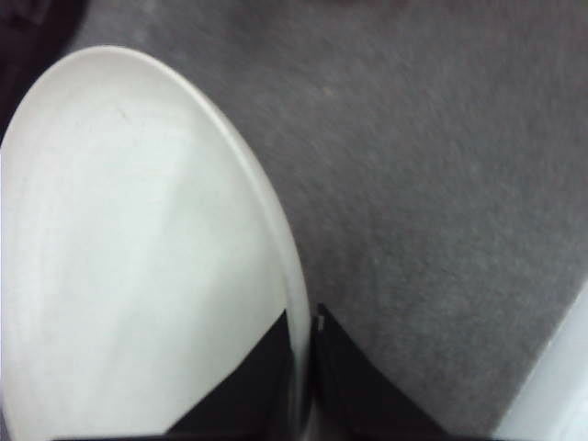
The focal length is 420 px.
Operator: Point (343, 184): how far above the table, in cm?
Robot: Its height is 0 centimeters.
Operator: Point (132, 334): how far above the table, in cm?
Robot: Its height is 4 centimeters.
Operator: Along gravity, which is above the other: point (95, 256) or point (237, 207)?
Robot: It's point (237, 207).
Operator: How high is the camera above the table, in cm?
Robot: The camera is at 18 centimeters.
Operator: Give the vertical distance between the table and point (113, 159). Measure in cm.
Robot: Its height is 5 centimeters.
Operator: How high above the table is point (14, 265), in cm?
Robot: Its height is 3 centimeters.
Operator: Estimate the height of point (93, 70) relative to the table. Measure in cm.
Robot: Its height is 7 centimeters.
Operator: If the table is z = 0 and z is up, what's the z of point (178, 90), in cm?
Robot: It's 7 centimeters up.
